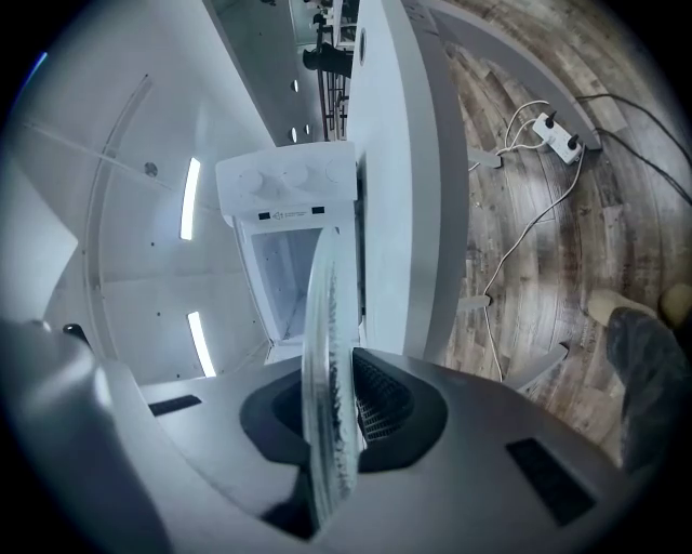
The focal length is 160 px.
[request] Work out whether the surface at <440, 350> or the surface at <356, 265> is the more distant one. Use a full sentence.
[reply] Comparing the surface at <440, 350> with the surface at <356, 265>, the object at greater depth is the surface at <356, 265>.
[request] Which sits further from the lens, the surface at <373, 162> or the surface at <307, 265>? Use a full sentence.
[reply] In terms of distance to the camera, between the surface at <307, 265> and the surface at <373, 162> the larger belongs to the surface at <307, 265>.
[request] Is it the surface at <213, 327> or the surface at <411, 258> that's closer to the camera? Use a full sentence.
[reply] For the surface at <213, 327> versus the surface at <411, 258>, closer to the camera is the surface at <411, 258>.
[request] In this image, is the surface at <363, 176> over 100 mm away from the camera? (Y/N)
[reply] Y
